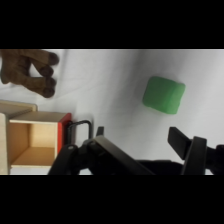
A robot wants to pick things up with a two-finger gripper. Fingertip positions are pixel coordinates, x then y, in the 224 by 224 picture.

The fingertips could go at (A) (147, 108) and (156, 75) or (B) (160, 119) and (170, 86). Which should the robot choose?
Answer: A

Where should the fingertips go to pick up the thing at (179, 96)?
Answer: [[167, 114], [178, 81]]

